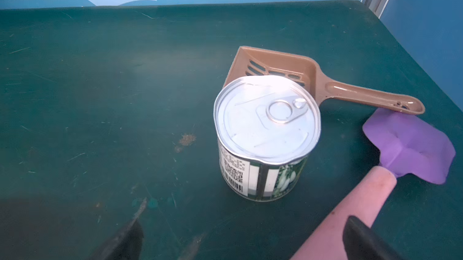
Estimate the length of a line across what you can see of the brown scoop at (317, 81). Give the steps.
Actual size ≈ 19.9 cm
Endpoints: (231, 66), (418, 99)
Size in the image = √((418 - 231)² + (99 - 66)²) = 190 px
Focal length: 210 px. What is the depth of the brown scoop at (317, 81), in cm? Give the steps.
Distance = focal length · actual size / size in the image = 210 · 19.9 / 190 = 22.0 cm
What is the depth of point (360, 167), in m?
0.20
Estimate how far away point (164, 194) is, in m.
0.18
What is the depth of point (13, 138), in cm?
20.9
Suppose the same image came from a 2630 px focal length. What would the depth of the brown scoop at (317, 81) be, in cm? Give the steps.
Distance = focal length · actual size / size in the image = 2630 · 19.9 / 190 = 275.5 cm
